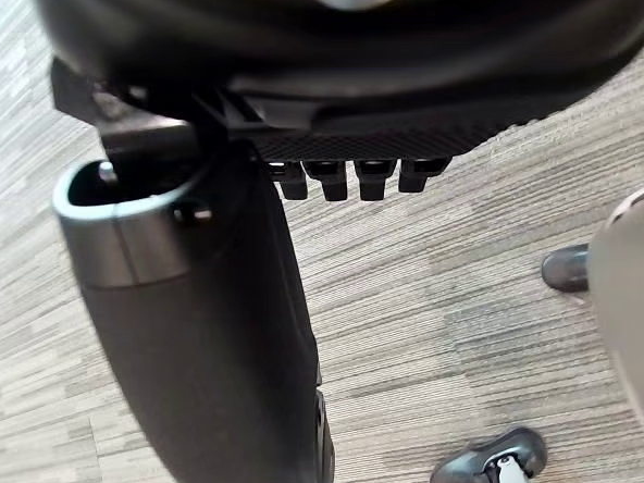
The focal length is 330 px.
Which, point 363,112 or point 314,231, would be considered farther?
point 314,231

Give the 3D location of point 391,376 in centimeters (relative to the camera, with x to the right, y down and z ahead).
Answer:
(12.5, 24.6, 58.5)

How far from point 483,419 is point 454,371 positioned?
0.084 metres

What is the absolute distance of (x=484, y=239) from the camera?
1.746 ft

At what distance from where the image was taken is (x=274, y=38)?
0.147 feet

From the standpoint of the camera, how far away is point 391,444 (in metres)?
0.580

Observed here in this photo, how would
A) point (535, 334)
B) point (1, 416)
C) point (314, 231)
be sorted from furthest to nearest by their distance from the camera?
point (1, 416) → point (314, 231) → point (535, 334)

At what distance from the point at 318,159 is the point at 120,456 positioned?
1.074 meters

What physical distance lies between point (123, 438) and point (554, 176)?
110.3 cm

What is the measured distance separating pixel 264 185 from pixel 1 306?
144.3 cm

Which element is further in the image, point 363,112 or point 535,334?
point 535,334

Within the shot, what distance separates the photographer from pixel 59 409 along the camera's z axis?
0.938 m

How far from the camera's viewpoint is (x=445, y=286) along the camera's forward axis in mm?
554

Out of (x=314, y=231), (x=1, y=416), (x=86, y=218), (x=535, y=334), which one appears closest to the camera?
(x=86, y=218)

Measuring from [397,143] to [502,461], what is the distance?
1.887 feet

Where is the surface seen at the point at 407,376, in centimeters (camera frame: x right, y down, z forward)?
(15.2, 24.1, 57.3)

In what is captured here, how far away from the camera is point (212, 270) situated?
0.168 feet

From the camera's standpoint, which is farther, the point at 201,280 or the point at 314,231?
the point at 314,231

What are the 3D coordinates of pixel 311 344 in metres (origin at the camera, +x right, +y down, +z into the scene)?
(-0.003, 0.027, 0.085)

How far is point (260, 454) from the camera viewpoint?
63 mm

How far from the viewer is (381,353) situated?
1.952ft

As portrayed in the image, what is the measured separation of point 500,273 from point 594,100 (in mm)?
295

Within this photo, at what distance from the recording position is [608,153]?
1.533 feet
